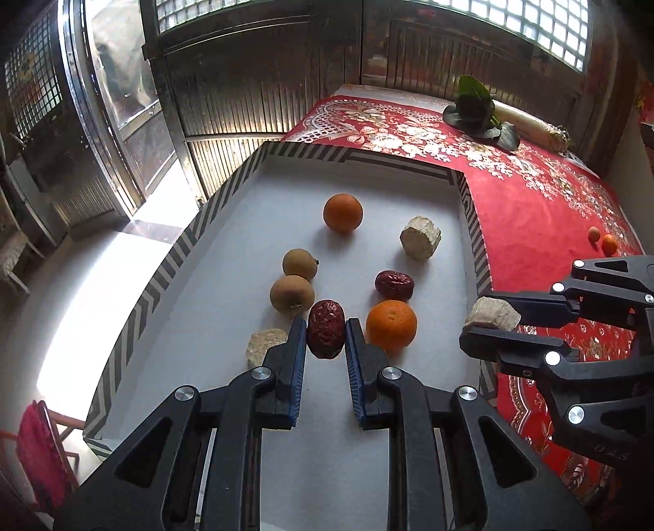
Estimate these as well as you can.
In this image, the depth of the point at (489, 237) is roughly 21.8 cm.
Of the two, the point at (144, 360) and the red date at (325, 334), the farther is the point at (144, 360).
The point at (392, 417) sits 6.7 cm from the camera.
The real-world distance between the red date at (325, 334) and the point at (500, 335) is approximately 8.1 cm.
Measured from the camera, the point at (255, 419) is 6.2 cm away.
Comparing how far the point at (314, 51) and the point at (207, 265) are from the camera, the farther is the point at (314, 51).
